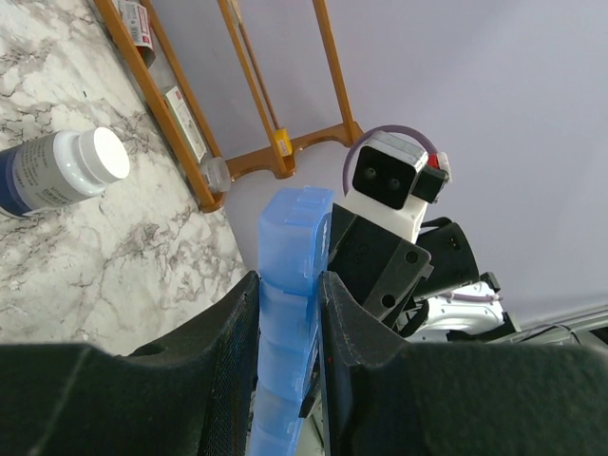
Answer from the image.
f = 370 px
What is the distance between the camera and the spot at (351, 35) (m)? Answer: 0.715
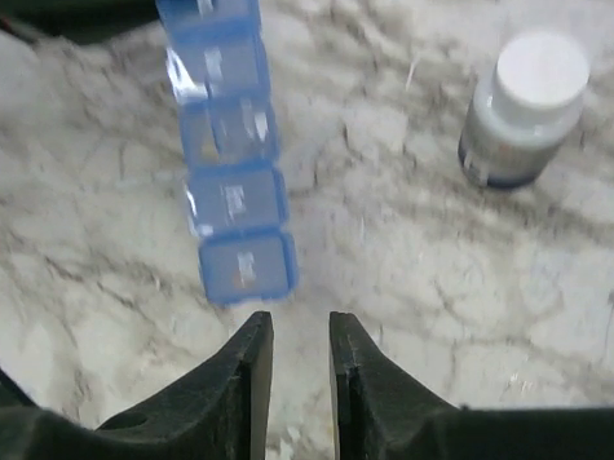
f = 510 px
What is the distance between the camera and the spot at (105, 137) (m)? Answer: 0.344
